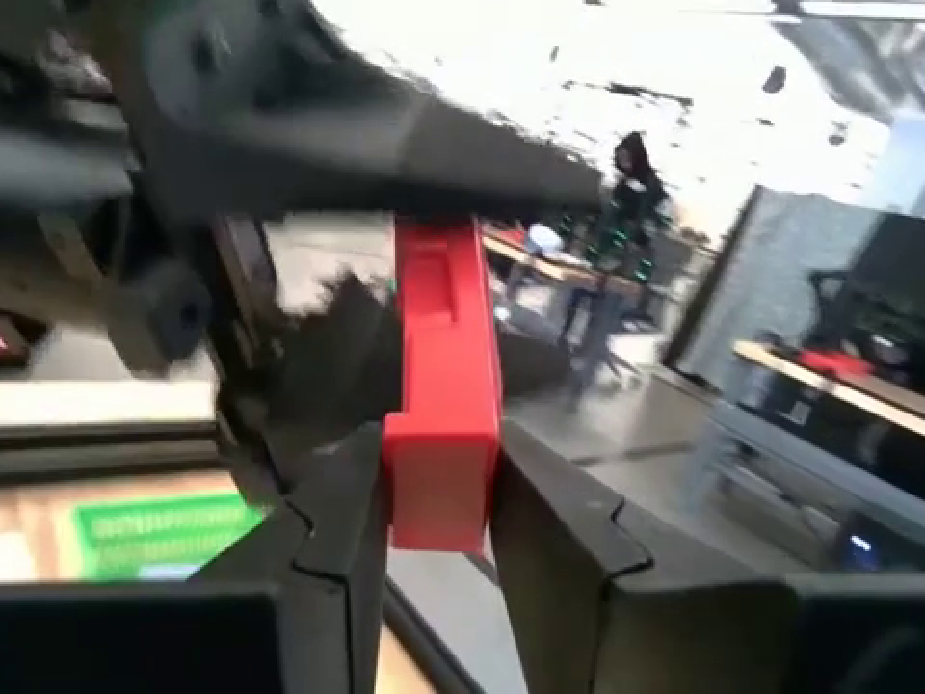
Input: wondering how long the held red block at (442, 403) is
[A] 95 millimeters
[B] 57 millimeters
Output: B
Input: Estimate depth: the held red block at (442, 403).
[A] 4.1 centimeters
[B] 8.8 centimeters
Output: B
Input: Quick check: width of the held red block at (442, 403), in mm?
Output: 14 millimeters
